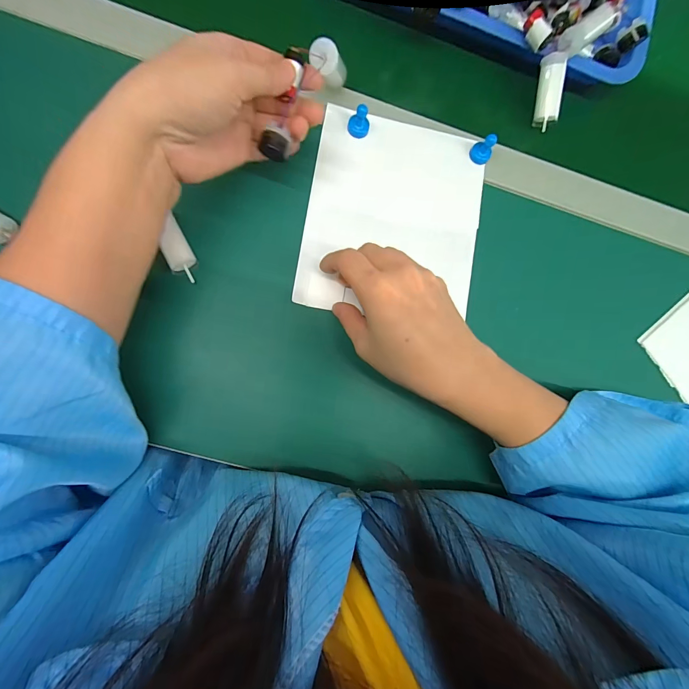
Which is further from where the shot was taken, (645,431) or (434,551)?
(645,431)

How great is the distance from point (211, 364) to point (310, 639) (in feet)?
0.64

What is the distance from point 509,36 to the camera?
306 millimetres

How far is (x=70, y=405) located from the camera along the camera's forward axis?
0.618 ft

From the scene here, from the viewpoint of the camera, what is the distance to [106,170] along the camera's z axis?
0.17 meters

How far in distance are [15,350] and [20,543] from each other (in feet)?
0.29

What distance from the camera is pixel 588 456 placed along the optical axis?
0.716 ft

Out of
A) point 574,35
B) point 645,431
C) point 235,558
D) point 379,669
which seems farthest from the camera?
point 574,35

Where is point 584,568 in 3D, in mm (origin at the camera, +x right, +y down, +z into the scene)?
(128, 119, 183)

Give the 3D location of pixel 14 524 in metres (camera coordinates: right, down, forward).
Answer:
(-0.148, 0.081, 0.153)

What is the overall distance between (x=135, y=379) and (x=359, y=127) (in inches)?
10.88

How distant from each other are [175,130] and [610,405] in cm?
33.2

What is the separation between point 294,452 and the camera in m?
0.28

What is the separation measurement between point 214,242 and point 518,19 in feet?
1.11

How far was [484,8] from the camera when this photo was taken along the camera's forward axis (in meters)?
0.30

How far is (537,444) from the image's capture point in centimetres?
22.1

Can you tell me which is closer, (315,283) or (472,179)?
(315,283)

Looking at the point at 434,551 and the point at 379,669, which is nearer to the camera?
the point at 379,669

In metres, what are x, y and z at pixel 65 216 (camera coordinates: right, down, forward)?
(-0.141, -0.065, 0.173)

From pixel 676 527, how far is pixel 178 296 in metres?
0.34

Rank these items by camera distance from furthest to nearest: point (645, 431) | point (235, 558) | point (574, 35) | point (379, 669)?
point (574, 35)
point (645, 431)
point (235, 558)
point (379, 669)

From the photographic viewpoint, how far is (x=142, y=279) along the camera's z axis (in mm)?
220

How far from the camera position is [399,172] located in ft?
1.02
